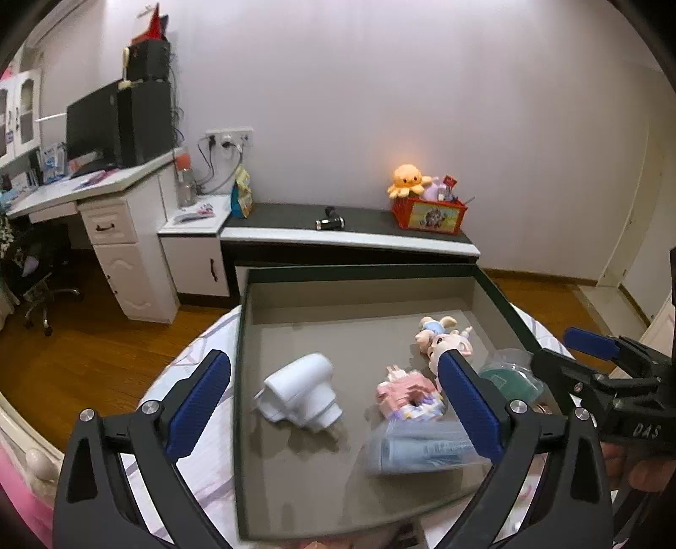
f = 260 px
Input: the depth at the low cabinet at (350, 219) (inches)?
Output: 47.0 in
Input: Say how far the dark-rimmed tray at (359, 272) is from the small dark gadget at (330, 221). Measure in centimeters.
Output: 83.1 cm
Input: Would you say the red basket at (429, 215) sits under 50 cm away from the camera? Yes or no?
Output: no
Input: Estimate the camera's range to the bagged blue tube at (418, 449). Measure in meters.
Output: 0.123 m
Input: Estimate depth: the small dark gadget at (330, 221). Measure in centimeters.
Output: 107.5 cm
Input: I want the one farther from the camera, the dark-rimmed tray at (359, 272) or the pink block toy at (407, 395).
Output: the dark-rimmed tray
